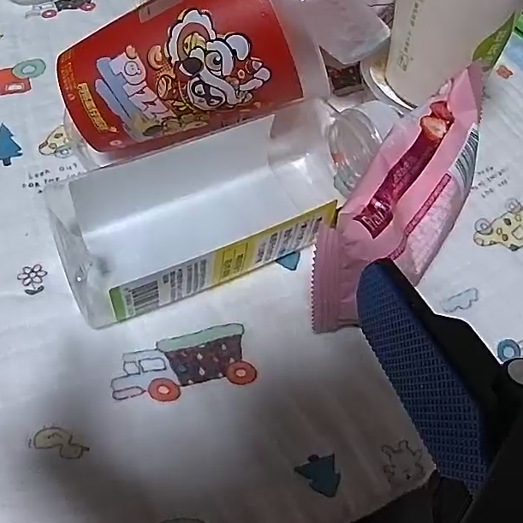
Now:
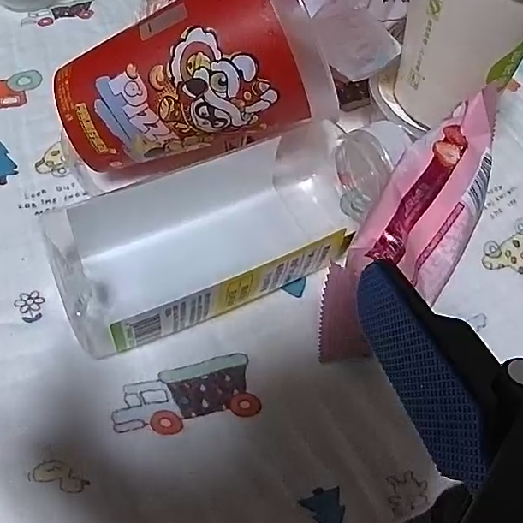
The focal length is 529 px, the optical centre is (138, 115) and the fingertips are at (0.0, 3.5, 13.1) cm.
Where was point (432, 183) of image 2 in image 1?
[420, 156]
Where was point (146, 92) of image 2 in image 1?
[145, 71]
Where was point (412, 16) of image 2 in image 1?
[400, 1]
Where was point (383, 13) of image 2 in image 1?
out of view
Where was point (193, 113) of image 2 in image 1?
[189, 91]
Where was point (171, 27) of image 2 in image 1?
[169, 10]
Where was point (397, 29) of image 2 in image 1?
[387, 14]
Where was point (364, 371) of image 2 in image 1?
[356, 342]
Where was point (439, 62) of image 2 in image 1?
[426, 43]
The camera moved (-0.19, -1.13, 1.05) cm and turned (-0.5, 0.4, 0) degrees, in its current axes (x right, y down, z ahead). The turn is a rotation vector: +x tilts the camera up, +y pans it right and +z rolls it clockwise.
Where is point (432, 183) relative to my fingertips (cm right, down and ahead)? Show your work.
Match in image 1: (420, 156)
Lens distortion: too large to triangulate
Depth ≈ 18.1 cm
Right of the camera ≈ 11.4 cm
Down from the camera ≈ 2.6 cm
From the fingertips = (right, down, depth) - fingertips = (11.4, 2.6, 18.1) - (0.0, 3.5, 13.1) = (11.4, -0.9, 5.0) cm
Between the fingers? no
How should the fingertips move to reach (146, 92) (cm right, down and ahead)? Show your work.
Match in image 1: (145, 71)
Lens distortion: small
Corrected for the turn = (145, 71) rotated by (0.5, -0.4, 0) degrees = (141, 66)
Disparity in y = 66 - 92 = -26 px
Pixels from centre = 66 - 115 = -49 px
Depth = (focal length * move down - pixels from centre * move ahead) / disparity = (529 * (-1.13) - (-49) * 1.05) / (-26) = (-597.77 - (-51.45)) / (-26) = -546.32 / (-26) = 21.0 cm
Right of the camera = (x - centre x) * depth / focal length = (146 - 138) * 21.0 / 529 = 0.3 cm
Down from the camera = (y - centre y) * depth / focal length = (92 - 115) * 21.0 / 529 = -0.9 cm
From the fingertips = (right, down, depth) - fingertips = (0.3, -0.9, 21.0) - (0.0, 3.5, 13.1) = (0.3, -4.4, 7.9) cm
Between the fingers? no
